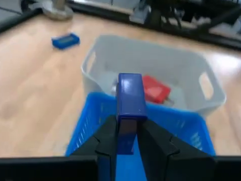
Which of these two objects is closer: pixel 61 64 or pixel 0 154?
pixel 0 154

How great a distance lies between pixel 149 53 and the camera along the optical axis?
313 millimetres

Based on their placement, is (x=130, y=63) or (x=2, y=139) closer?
(x=2, y=139)

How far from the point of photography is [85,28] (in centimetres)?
48.8

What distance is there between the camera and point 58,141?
214mm

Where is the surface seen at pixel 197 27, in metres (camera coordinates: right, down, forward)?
(0.248, -0.203, 0.543)

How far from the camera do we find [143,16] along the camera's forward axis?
58.0 centimetres

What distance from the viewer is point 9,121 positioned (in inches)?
8.78

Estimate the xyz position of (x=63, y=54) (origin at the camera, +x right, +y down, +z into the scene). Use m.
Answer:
(-0.133, -0.084, 0.371)

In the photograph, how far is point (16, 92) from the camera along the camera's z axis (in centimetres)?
26.3

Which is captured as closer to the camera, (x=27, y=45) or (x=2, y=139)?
(x=2, y=139)

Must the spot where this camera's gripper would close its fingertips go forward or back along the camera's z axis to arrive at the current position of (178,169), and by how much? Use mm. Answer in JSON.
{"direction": "back", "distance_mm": 58}

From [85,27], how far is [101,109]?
36.3 centimetres

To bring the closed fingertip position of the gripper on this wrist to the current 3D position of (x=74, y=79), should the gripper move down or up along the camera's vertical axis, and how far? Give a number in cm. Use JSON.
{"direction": "up", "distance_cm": 4.1}

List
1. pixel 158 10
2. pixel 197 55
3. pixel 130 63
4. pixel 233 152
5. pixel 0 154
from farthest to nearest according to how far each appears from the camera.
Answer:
pixel 158 10
pixel 130 63
pixel 197 55
pixel 233 152
pixel 0 154

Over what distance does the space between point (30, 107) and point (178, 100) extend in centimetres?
25.8

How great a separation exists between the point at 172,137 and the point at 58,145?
18.1 centimetres

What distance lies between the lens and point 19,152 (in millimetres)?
195

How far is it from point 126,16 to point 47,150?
0.517m

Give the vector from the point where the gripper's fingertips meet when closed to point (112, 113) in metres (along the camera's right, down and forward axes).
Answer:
(-0.015, 0.011, 0.113)

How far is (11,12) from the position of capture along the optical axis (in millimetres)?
2476

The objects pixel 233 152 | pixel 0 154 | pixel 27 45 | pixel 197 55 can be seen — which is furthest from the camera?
pixel 27 45

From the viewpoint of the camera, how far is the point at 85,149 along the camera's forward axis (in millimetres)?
61

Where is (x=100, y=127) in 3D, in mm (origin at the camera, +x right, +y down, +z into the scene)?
(-10, 20, 84)

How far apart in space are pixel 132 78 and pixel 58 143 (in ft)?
0.515

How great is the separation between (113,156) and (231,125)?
0.299 meters

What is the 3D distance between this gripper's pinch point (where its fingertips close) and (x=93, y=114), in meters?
0.114
